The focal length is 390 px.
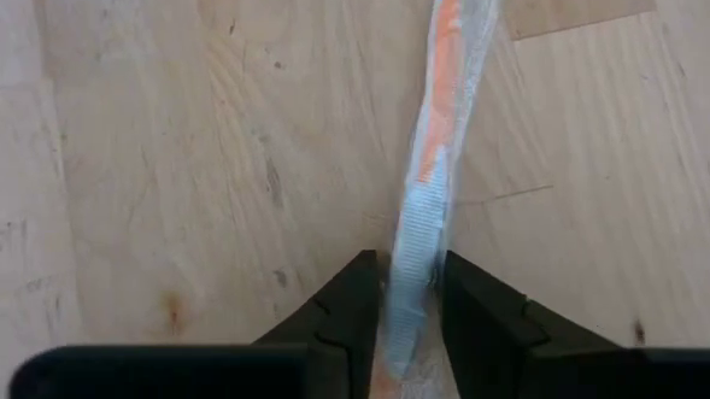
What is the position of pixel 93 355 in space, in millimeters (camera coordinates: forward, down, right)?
(35, 14, -23)

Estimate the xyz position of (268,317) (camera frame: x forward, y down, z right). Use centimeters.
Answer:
(10.5, 3.2, -2.3)

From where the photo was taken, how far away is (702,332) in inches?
4.05

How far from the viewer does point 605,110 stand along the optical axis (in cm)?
10.9

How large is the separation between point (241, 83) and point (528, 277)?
0.097 m

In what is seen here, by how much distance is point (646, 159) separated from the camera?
10.8cm

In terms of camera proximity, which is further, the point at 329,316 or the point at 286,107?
the point at 286,107

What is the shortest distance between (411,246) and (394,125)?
34 millimetres

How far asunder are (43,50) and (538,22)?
0.471ft

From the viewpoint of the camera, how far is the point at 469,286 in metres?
0.080

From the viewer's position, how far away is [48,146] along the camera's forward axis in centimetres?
11.0

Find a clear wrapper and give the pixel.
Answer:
(432, 138)

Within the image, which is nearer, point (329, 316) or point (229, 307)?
point (329, 316)

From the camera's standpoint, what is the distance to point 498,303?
71 millimetres

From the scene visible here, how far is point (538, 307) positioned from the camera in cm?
6.9

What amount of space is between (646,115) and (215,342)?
5.41 inches

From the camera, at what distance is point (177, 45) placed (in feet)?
0.367
